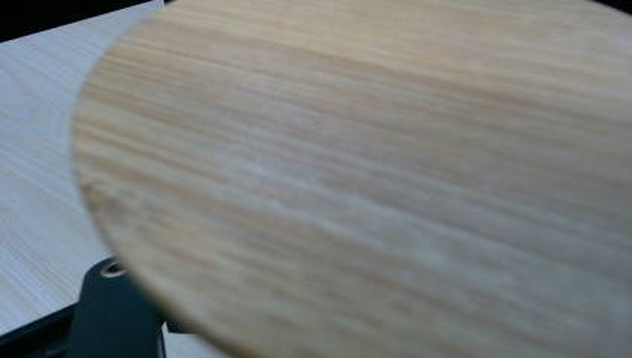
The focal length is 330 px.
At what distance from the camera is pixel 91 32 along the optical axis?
18.59 inches

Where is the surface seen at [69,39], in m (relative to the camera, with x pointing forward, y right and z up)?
(0.451, -0.345, 0.195)

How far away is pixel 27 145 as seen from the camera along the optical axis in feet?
0.99

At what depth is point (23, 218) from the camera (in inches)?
9.66

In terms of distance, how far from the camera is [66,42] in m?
0.44

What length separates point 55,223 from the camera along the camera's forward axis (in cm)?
24.3

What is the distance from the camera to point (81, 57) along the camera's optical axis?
41.8cm

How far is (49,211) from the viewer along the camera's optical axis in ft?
0.82

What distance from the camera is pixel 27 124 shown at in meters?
0.32

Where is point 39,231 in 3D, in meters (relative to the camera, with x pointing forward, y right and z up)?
(0.237, -0.203, -0.039)
